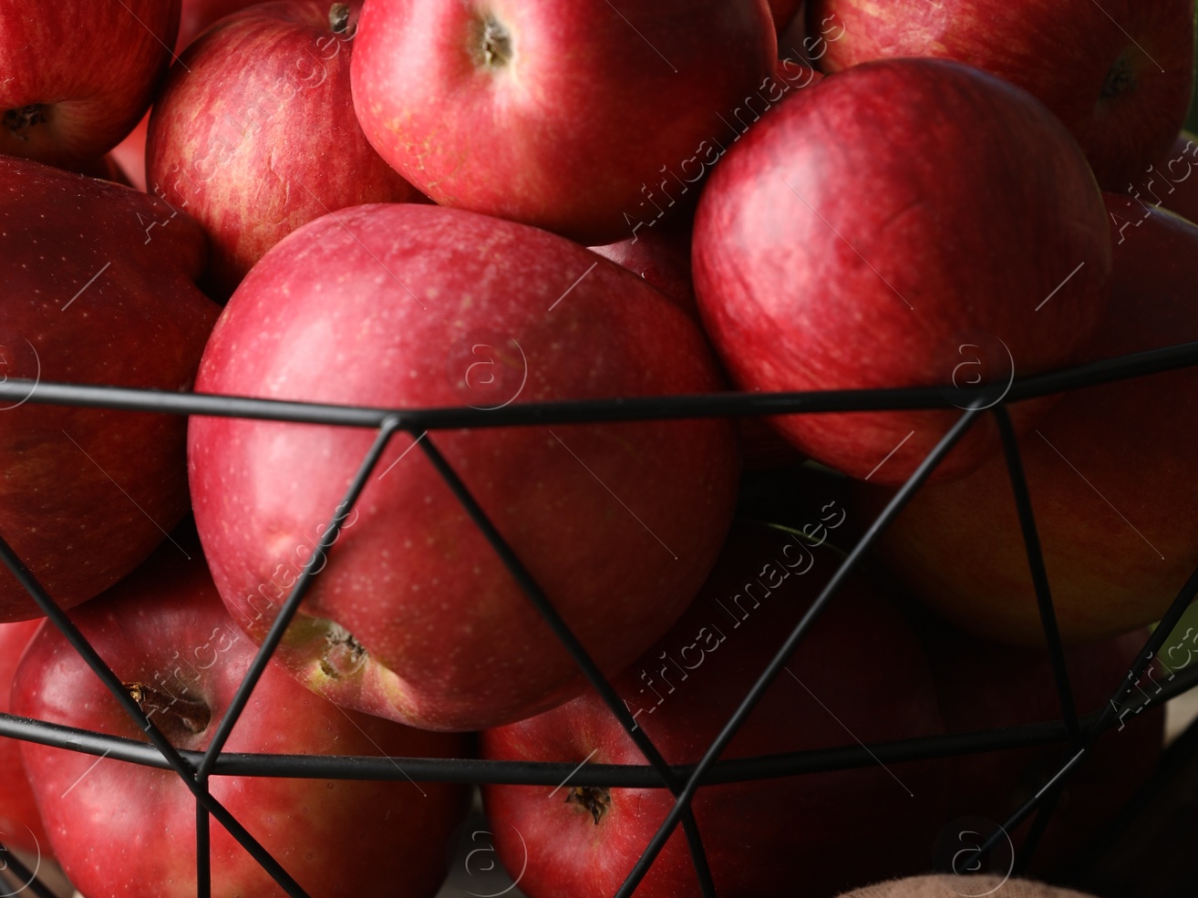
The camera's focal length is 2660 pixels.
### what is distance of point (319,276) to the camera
It's 0.401 m away.

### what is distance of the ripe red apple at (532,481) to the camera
It's 0.381 m away.

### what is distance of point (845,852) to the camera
It's 0.424 m away.

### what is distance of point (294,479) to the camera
It's 0.388 m away.

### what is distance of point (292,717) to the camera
It's 0.424 m away.

